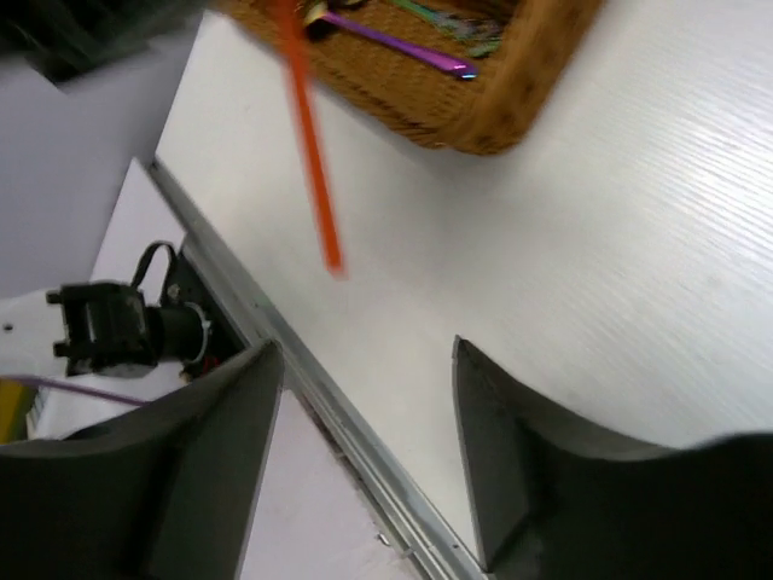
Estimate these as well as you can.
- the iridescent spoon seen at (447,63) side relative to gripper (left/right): Right.
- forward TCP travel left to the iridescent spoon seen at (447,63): 10 inches.
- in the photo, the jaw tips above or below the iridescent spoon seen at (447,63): Below.
